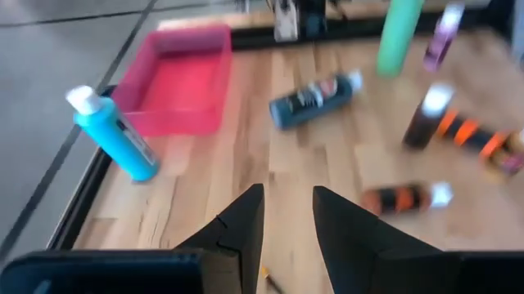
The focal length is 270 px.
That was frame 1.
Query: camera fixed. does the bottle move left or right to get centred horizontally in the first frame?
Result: Right
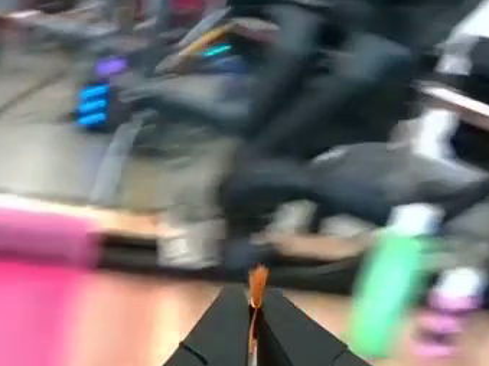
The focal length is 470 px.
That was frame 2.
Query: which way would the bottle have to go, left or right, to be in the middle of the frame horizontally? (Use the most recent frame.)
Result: Left
